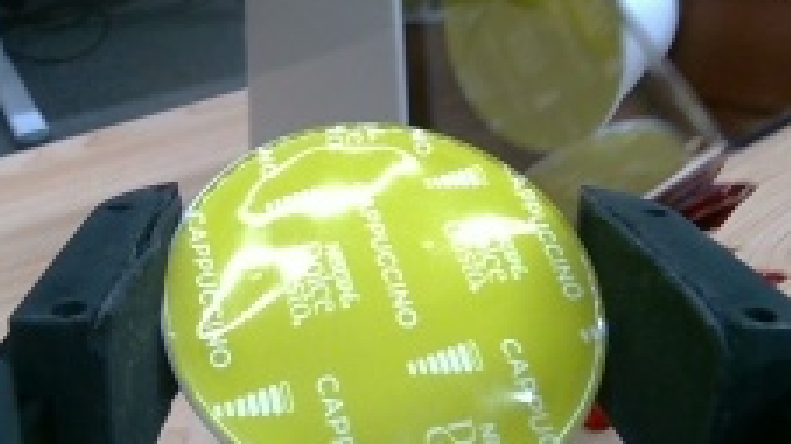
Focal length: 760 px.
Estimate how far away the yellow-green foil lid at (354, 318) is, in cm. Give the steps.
Actual size ≈ 4.9 cm
Endpoints: (166, 318), (603, 318)
Size in pixels = 603 - 166 = 437 px
Distance from the camera = focal length · actual size / size in pixels = 760 · 4.9 / 437 = 8.5 cm
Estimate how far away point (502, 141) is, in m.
0.19
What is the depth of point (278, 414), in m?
0.08
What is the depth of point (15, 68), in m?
1.79
